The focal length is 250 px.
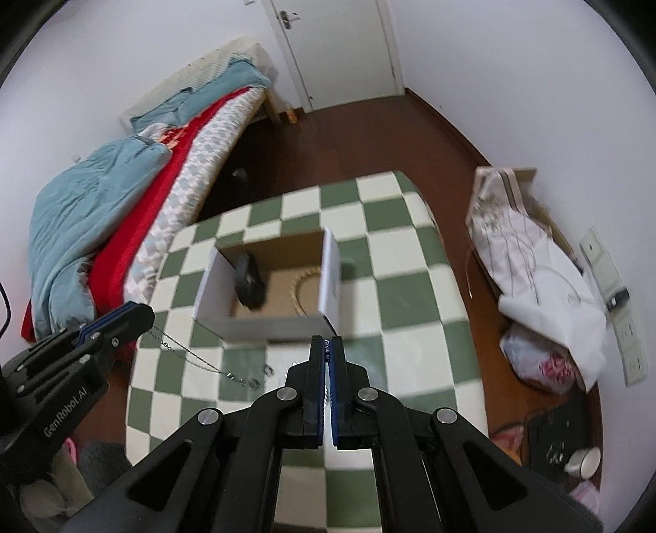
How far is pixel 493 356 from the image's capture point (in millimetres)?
605

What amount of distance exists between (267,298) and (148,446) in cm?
33.9

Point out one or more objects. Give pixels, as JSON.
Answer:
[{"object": "chain", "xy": [192, 360]}]

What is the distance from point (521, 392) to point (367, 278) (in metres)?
0.629

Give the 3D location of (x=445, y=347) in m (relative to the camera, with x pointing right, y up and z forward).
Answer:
(0.139, -0.080, 0.266)

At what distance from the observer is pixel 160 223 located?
59.4 cm

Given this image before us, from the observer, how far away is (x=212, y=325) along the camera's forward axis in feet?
0.999

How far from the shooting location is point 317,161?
1.380 metres

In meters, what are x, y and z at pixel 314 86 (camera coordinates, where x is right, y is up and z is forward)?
(-0.104, 1.655, 1.720)

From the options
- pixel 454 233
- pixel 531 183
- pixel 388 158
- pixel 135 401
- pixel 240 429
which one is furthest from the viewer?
pixel 388 158

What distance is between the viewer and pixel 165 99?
1496 millimetres

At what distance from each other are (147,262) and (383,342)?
0.577m

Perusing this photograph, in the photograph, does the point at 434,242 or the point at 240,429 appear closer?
the point at 240,429

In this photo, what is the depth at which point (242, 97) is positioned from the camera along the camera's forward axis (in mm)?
1226

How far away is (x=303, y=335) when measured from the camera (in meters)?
0.308

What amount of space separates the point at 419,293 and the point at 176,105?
2.342 metres

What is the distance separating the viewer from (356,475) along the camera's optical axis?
0.212 metres

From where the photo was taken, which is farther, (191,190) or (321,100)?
(321,100)
